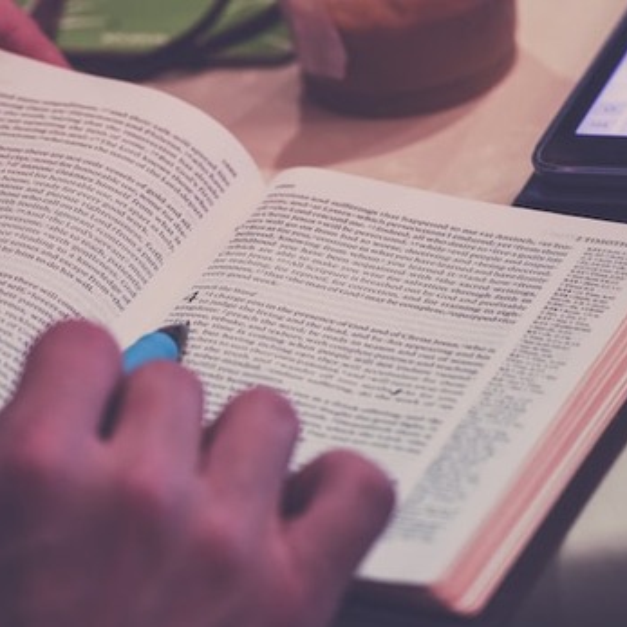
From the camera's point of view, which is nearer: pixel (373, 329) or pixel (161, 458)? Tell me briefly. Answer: That would be pixel (161, 458).
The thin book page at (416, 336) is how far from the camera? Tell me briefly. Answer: Around 66.5 cm.
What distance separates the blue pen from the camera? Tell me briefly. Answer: Approximately 64.1 cm.
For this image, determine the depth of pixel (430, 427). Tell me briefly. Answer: I'd say 63.0 cm.
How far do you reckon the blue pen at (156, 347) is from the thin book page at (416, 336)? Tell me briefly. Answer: Roughly 7.8 cm.
